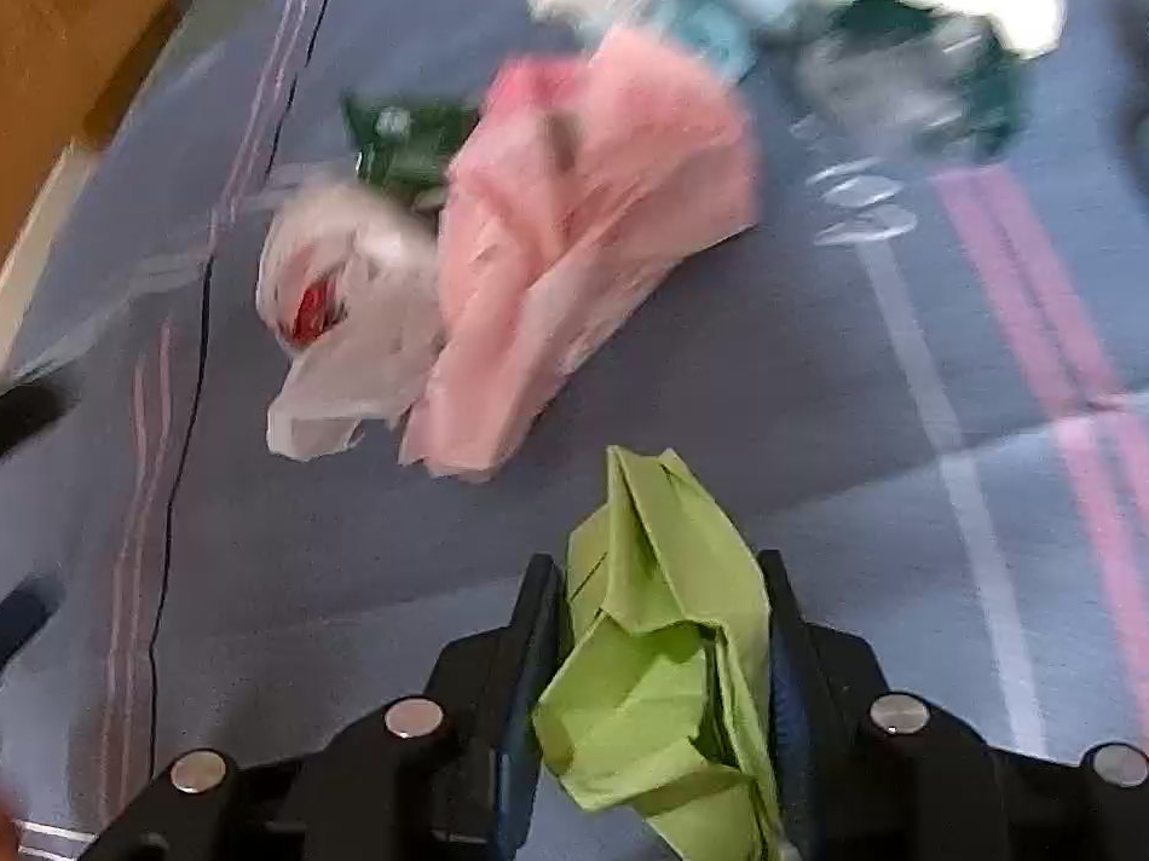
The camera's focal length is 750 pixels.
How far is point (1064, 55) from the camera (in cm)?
21.8
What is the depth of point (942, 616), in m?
0.15
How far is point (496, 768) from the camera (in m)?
0.07
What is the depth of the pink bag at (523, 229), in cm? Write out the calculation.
Real span ≈ 6.1 cm
Edges: (455, 158), (617, 327)
Span in pixels = sqrt((617 - 455)^2 + (327 - 158)^2) = 234 px
Distance from the camera = focal length * real span / span in pixels = 750 * 6.1 / 234 = 19.6 cm
